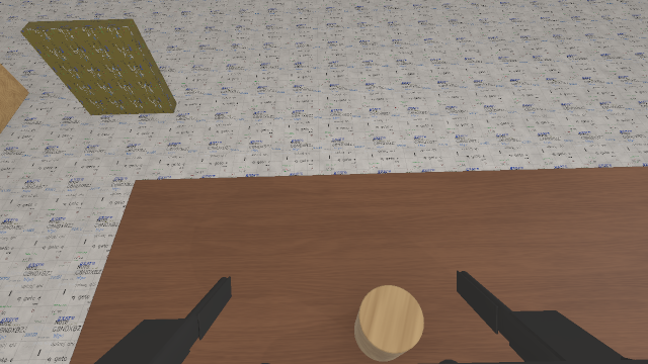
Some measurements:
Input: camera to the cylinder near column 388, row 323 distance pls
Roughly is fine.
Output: 0.2 m
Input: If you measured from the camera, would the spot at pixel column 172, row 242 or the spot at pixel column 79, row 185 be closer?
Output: the spot at pixel column 172, row 242
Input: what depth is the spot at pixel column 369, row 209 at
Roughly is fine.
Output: 0.3 m
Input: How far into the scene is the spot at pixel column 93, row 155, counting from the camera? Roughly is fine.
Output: 1.6 m
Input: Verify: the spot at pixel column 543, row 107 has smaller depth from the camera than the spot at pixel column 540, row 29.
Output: yes
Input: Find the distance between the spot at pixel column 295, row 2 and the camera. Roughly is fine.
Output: 2.3 m
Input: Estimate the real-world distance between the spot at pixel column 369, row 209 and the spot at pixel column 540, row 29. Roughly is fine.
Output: 2.4 m
